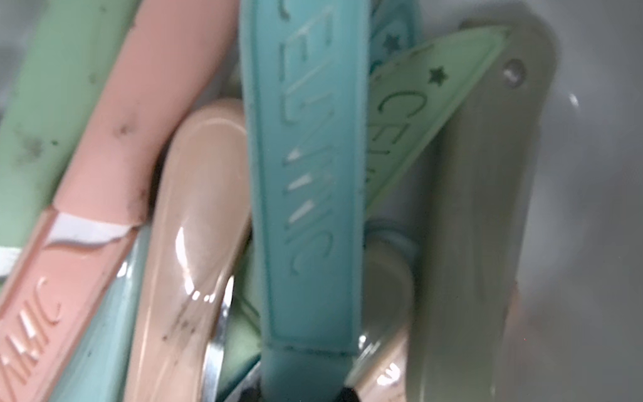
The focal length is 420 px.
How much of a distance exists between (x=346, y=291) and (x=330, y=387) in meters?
0.02

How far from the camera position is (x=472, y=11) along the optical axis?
0.09 m

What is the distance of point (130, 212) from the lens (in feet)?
0.28

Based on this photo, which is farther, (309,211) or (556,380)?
(556,380)

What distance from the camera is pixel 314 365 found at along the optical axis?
8.1 centimetres

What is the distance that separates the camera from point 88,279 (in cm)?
8.8

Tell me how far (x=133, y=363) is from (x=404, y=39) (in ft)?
0.29

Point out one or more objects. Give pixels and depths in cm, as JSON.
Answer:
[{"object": "green knife", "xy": [72, 43], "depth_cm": 7.9}, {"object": "pink knife", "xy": [138, 65], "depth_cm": 7.8}, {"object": "teal fruit knife", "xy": [307, 96], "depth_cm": 6.6}]

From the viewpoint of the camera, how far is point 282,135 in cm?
6.8

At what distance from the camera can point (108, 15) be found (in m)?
0.08

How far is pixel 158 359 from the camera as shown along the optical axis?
0.307ft

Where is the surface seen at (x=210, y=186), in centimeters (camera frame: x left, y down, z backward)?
(2.2, -0.3, -8.3)

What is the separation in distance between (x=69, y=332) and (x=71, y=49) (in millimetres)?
55

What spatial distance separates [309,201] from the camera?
0.07 m

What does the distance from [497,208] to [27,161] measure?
3.90 inches

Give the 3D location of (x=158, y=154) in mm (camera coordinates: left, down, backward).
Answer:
(34, -9, -85)
